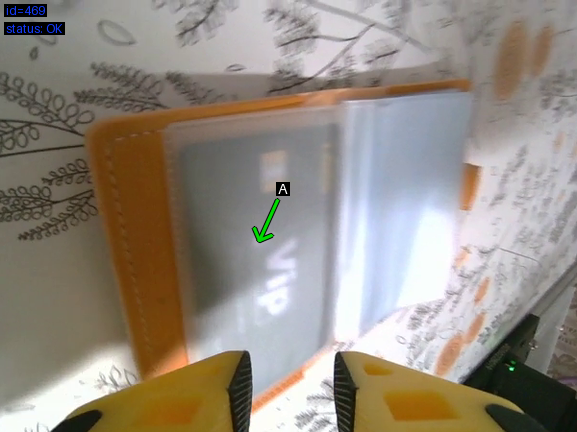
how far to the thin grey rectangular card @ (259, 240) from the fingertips 1.4 inches
